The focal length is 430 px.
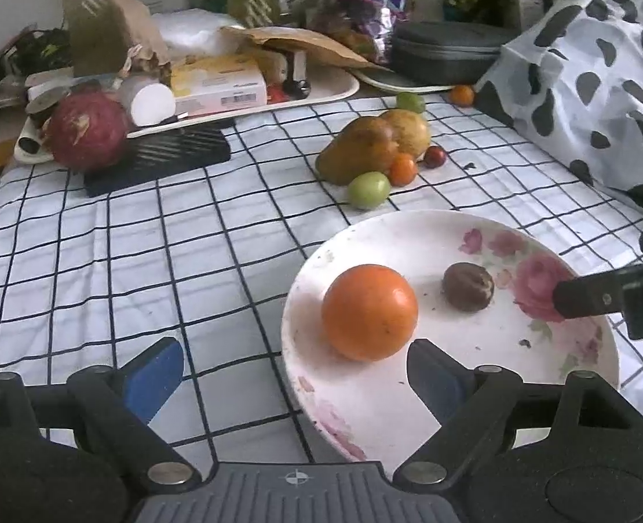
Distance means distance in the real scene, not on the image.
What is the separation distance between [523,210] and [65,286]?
0.383 m

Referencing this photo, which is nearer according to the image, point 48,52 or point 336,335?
point 336,335

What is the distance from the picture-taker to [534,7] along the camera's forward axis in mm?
549

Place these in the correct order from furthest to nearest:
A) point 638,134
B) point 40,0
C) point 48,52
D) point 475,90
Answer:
1. point 40,0
2. point 48,52
3. point 475,90
4. point 638,134

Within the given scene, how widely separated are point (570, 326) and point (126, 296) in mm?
297

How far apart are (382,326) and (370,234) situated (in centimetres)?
8.8

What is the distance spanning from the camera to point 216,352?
0.246 meters

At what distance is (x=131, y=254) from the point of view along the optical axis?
0.303 m

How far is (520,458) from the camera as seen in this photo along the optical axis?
61mm

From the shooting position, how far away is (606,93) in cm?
42.1

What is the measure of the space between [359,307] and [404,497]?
159 mm

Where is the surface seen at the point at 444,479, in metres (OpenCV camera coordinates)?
(0.020, 0.034, 0.060)

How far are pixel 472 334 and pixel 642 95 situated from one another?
437 millimetres

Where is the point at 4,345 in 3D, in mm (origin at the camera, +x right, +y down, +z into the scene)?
(-214, 60, 231)

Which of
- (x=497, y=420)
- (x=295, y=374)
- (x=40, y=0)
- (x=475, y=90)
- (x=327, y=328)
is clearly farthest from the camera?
(x=40, y=0)

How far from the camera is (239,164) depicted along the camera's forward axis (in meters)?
0.392

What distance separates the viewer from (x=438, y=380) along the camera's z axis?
0.110 meters

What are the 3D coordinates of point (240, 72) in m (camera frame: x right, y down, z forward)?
(-0.095, -0.225, 0.474)

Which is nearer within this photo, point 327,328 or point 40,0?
point 327,328

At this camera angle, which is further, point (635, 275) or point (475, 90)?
point (475, 90)

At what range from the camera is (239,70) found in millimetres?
479

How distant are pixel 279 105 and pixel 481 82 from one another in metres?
0.269

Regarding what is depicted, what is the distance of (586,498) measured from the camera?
0.160ft
